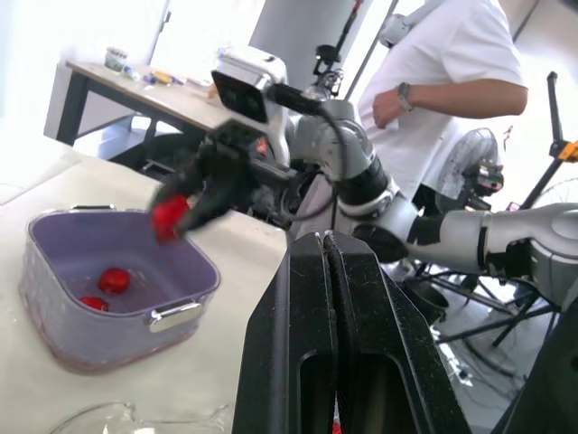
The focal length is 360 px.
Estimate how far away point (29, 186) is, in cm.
48.2
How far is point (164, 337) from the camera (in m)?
0.323
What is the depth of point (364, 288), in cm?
6.6
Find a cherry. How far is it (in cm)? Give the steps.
Position in the image: (115, 279)
Edge pixels: (113, 268), (113, 293)
Size in the image = 293 - 268 = 25 px
Real size: about 2.5 cm
Depth = focal length * real size / size in the image = 360 * 2.5 / 25 = 36.0 cm
